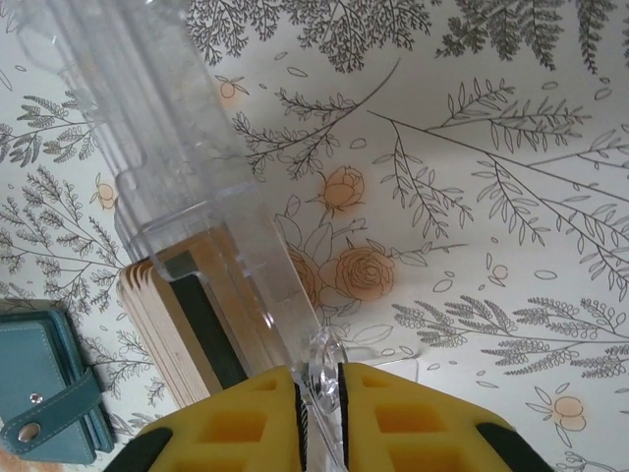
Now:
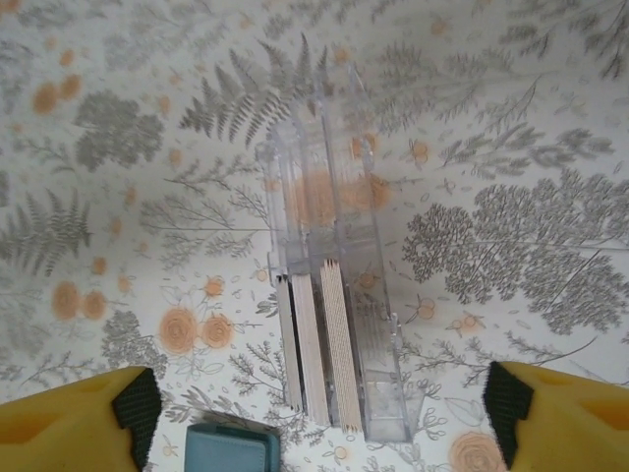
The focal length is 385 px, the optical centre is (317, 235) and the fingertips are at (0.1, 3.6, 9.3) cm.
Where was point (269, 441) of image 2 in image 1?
[52, 317]
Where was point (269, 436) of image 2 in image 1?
[50, 312]
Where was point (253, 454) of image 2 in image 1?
[35, 337]
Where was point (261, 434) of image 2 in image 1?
[44, 312]
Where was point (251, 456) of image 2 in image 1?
[34, 340]
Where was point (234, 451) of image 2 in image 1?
[14, 339]
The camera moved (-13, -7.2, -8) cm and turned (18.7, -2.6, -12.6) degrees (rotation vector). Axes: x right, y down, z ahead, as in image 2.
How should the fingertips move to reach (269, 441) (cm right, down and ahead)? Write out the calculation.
Same point in image 1: (52, 317)
Lens distortion: small
Corrected for the turn = (52, 317) rotated by (-18.7, 2.6, 12.6) degrees = (25, 390)
Disparity in x = 25 - 269 = -244 px
Pixels from centre = 25 - 317 = -292 px
Depth = (focal length · move right - pixels from centre · move ahead) / disparity = (385 · (-13) - (-292) · (-8)) / (-244) = (-5005 - 2336) / (-244) = -7341 / (-244) = 30.1 cm
Right of the camera = (x - centre x) · depth / focal length = (269 - 317) · 30.1 / 385 = -3.8 cm
Down from the camera = (y - centre y) · depth / focal length = (441 - 235) · 30.1 / 385 = 16.1 cm
Offset = (right, down, depth) - fingertips = (-3.8, 16.1, 30.1) - (0.1, 3.6, 9.3) = (-3.9, 12.5, 20.8) cm
Between the fingers? no
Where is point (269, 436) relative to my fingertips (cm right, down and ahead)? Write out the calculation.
Same point in image 1: (50, 312)
Lens distortion: small
Corrected for the turn = (50, 312) rotated by (-18.7, 2.6, 12.6) degrees = (25, 384)
Disparity in x = 25 - 269 = -244 px
Pixels from centre = 25 - 317 = -292 px
Depth = (focal length · move right - pixels from centre · move ahead) / disparity = (385 · (-13) - (-292) · (-8)) / (-244) = (-5005 - 2336) / (-244) = -7341 / (-244) = 30.1 cm
Right of the camera = (x - centre x) · depth / focal length = (269 - 317) · 30.1 / 385 = -3.8 cm
Down from the camera = (y - centre y) · depth / focal length = (436 - 235) · 30.1 / 385 = 15.7 cm
Offset = (right, down, depth) - fingertips = (-3.8, 15.7, 30.1) - (0.1, 3.6, 9.3) = (-3.9, 12.1, 20.8) cm
Between the fingers? no
